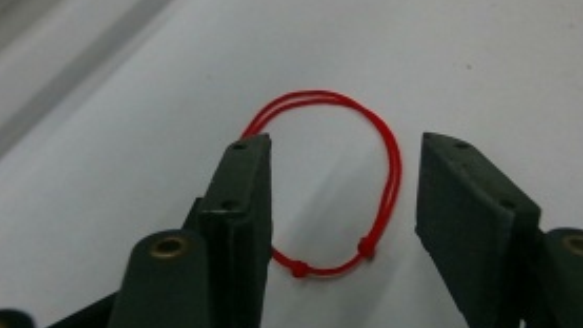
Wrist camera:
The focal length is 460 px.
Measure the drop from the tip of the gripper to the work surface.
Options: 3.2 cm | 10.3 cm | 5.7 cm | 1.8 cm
1.8 cm
